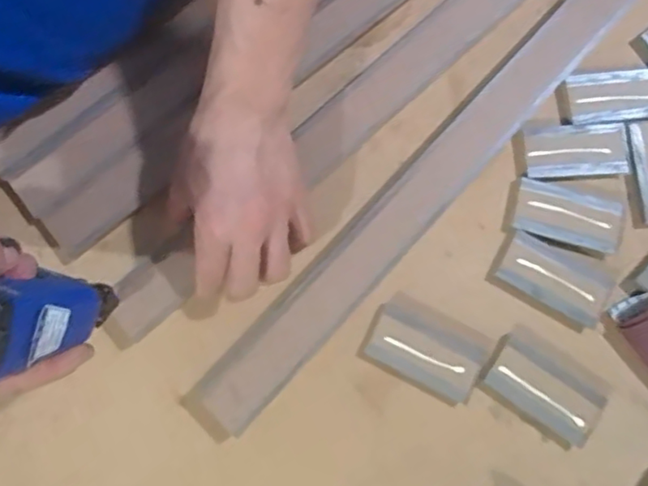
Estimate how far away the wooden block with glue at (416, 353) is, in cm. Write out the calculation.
Edges: (372, 321), (477, 378)
Physical size ~ 8.7 cm
Size in the image = sqrt((477 - 372)**2 + (378 - 321)**2) = 119 px
Focal length ~ 580 px
Depth = focal length * physical size / size in the image = 580 * 8.7 / 119 = 42.4 cm
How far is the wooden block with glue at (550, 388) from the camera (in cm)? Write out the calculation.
Edges: (494, 353), (596, 426)
Physical size ~ 9.0 cm
Size in the image = sqrt((596 - 494)**2 + (426 - 353)**2) = 125 px
Depth = focal length * physical size / size in the image = 580 * 9.0 / 125 = 41.8 cm
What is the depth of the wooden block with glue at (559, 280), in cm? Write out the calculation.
Edges: (499, 252), (608, 306)
Physical size ~ 9.1 cm
Size in the image = sqrt((608 - 499)**2 + (306 - 252)**2) = 122 px
Depth = focal length * physical size / size in the image = 580 * 9.1 / 122 = 43.3 cm
